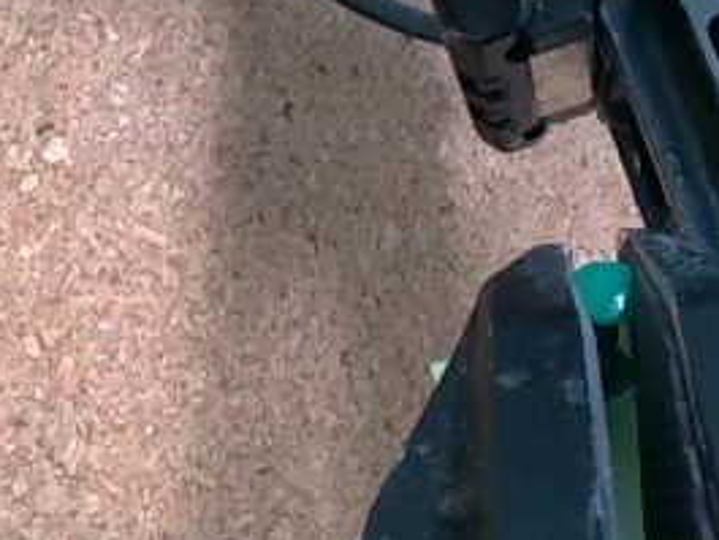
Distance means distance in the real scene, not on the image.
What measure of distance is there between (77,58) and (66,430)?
0.193 feet

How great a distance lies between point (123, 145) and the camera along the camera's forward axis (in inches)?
6.88

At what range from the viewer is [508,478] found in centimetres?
6.4

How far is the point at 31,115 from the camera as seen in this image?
168 mm

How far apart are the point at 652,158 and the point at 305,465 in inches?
3.57

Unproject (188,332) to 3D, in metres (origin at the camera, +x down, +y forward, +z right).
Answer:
(0.009, 0.171, -0.026)

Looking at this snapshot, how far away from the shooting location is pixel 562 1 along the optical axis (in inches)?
3.98

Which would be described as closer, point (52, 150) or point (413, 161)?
point (52, 150)

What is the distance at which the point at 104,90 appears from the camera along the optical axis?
0.18 metres

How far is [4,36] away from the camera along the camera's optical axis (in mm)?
170

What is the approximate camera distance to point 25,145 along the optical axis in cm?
16.6

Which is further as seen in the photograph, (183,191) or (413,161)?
(413,161)

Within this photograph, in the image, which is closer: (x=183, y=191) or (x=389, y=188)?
(x=183, y=191)

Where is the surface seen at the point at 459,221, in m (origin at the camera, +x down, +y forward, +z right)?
(-0.010, 0.209, 0.020)

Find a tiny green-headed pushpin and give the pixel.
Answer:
(595, 299)

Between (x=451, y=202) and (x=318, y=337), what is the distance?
0.04 meters

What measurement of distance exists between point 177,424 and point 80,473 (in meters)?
0.02

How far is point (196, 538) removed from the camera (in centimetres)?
16.2
